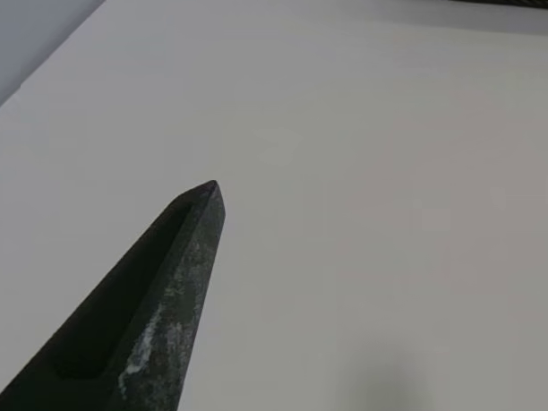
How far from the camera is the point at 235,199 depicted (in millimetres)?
293

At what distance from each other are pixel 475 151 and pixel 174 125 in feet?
0.558

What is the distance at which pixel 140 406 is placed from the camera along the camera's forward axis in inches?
3.33

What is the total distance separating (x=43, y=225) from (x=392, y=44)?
0.817 feet

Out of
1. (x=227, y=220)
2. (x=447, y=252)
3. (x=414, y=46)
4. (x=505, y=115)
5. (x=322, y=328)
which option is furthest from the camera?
(x=414, y=46)

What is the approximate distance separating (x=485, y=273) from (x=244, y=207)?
4.68 inches

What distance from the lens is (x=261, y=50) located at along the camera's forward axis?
1.324 ft

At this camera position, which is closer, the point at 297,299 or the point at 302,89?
the point at 297,299

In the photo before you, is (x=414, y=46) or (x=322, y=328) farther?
(x=414, y=46)

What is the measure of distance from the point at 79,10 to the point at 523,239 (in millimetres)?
355

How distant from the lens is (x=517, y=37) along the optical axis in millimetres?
400

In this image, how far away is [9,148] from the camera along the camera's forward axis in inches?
13.36

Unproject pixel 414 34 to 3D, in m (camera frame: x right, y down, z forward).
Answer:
(0.102, -0.124, 0.410)

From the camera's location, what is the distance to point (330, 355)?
0.724 feet

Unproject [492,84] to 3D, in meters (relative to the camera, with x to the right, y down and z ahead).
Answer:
(0.141, -0.078, 0.355)

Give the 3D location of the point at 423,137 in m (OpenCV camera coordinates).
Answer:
(0.084, -0.039, 0.318)

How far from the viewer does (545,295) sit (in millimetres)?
229

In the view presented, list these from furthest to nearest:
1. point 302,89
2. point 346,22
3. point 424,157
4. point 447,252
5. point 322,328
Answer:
1. point 346,22
2. point 302,89
3. point 424,157
4. point 447,252
5. point 322,328

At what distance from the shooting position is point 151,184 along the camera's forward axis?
0.308 meters

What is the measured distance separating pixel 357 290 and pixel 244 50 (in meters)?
0.221

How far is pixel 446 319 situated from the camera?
226 mm

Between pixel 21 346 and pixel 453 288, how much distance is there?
0.563 feet
